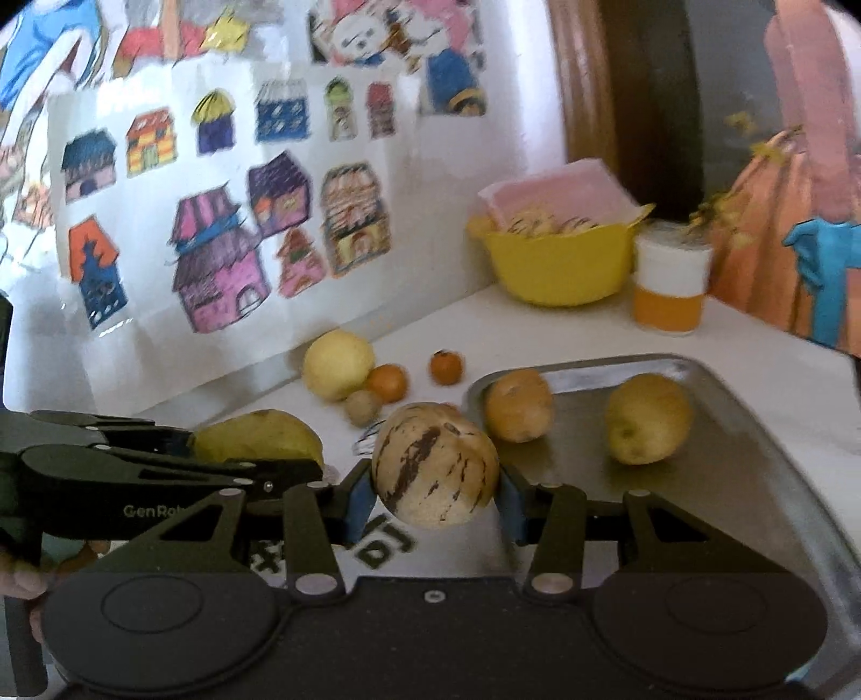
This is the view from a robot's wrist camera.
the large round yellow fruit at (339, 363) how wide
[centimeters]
Probably around 5.2 cm.
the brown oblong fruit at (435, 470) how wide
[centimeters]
Probably around 4.0 cm.
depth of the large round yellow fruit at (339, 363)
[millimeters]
The large round yellow fruit at (339, 363) sits about 303 mm away.
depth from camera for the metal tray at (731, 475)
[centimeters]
Depth: 19.5 cm.
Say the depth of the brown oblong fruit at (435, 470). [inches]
I'd estimate 4.5 in.
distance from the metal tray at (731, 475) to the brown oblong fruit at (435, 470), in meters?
Around 0.205 m.
